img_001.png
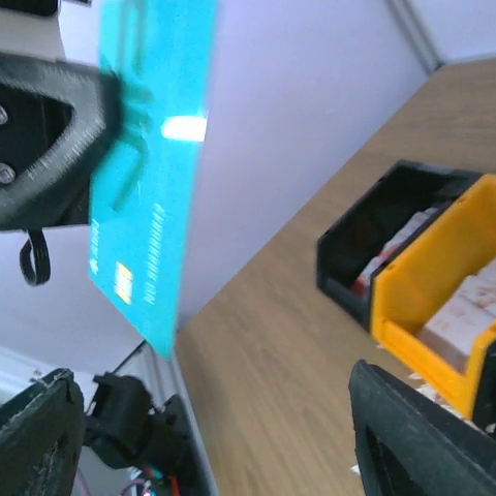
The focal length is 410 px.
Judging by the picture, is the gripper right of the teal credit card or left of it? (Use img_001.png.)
Right
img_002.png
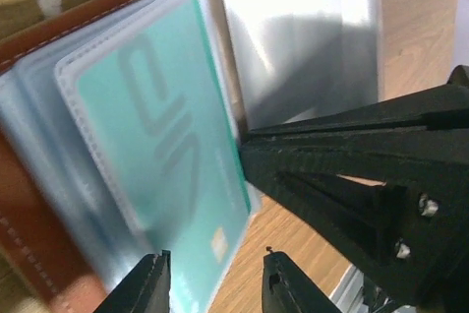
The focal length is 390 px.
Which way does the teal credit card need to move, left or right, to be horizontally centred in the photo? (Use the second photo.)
Right
